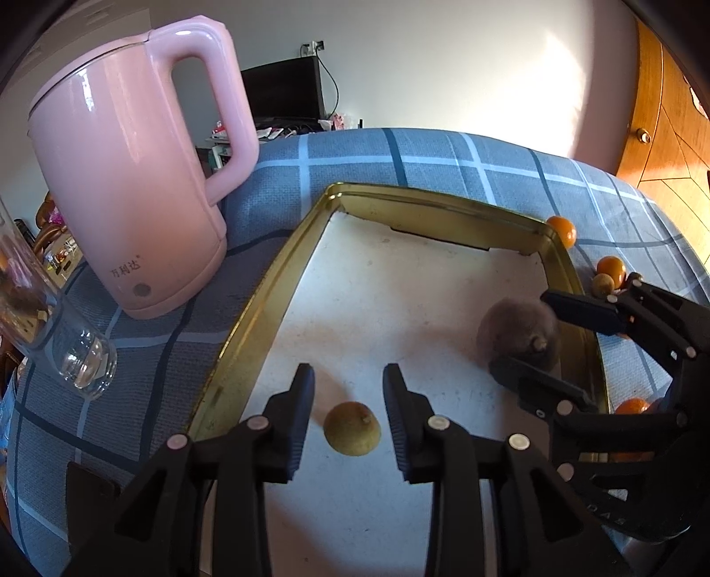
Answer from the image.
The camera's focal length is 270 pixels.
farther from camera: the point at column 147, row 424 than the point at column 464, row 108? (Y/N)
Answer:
N.
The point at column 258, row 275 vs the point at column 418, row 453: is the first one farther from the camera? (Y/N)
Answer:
Y.
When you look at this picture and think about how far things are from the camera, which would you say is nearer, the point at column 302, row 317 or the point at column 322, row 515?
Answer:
point at column 322, row 515
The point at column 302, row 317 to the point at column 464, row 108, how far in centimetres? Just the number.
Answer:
138.4
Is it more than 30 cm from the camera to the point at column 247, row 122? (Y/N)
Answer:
N.
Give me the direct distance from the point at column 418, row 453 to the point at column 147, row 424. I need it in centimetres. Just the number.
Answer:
17.2
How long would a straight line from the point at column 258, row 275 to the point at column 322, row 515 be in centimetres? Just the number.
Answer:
18.0
